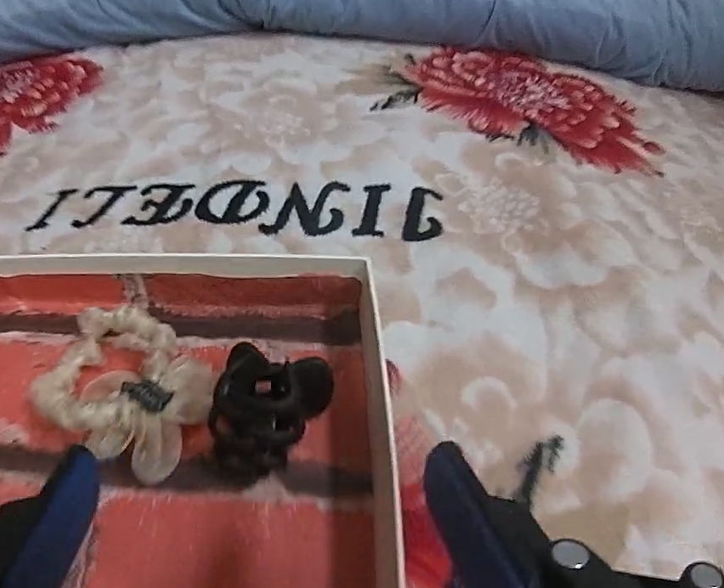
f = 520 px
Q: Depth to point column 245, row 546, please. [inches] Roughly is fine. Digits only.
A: 7
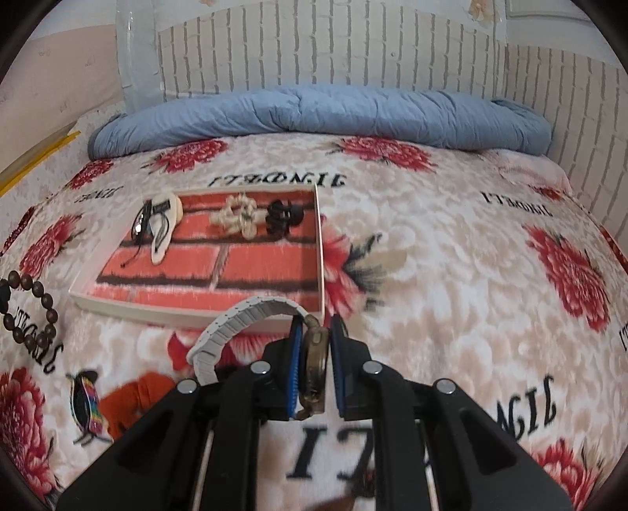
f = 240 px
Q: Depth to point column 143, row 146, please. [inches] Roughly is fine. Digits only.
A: 27
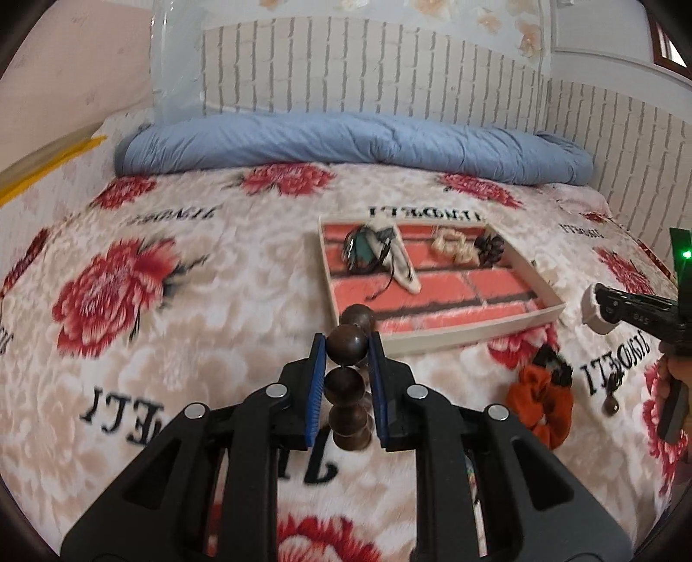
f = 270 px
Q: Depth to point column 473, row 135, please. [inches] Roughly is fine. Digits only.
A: 34
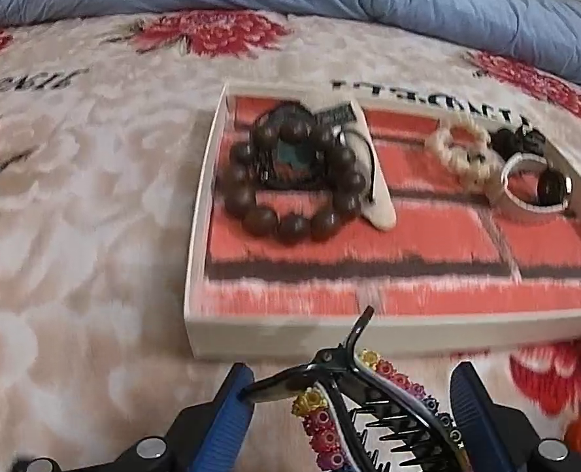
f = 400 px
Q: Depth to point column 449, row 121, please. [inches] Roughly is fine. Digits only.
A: 13
